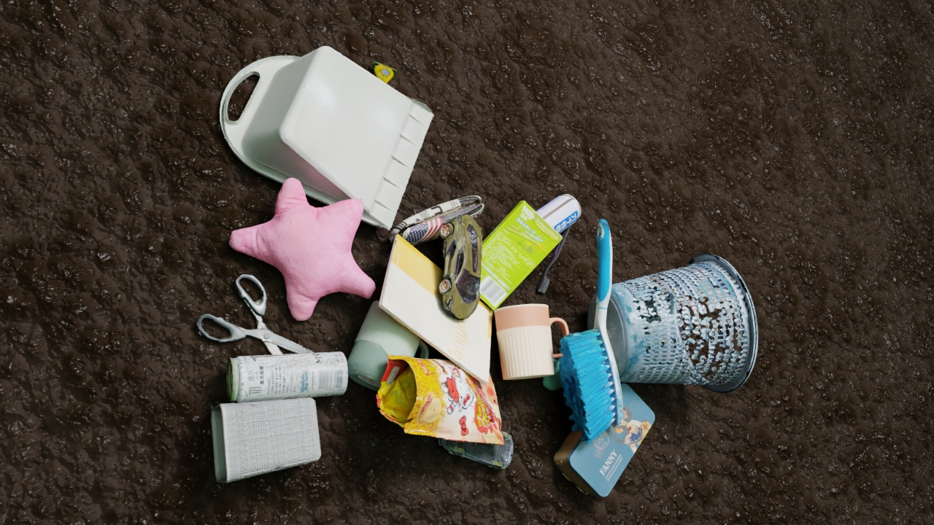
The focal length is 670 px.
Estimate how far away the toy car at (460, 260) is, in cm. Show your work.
Edges: (461, 215), (459, 319)
Real size: about 15.2 cm
Apparent size = sqrt((461 - 459)^2 + (319 - 215)^2) = 104 px
Depth = focal length * real size / apparent size = 670 * 15.2 / 104 = 97.9 cm
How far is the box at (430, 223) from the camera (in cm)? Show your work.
Edges: (388, 239), (481, 200)
Real size: about 15.3 cm
Apparent size = sqrt((481 - 388)^2 + (239 - 200)^2) = 101 px
Depth = focal length * real size / apparent size = 670 * 15.3 / 101 = 101.5 cm
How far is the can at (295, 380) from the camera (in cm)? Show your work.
Edges: (226, 380), (347, 372)
Real size: about 15.6 cm
Apparent size = sqrt((347 - 226)^2 + (380 - 372)^2) = 121 px
Depth = focal length * real size / apparent size = 670 * 15.6 / 121 = 86.4 cm
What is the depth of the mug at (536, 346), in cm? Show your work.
Edges: (531, 303), (531, 378)
Real size: about 11.4 cm
Apparent size = 378 - 303 = 75 px
Depth = focal length * real size / apparent size = 670 * 11.4 / 75 = 101.8 cm
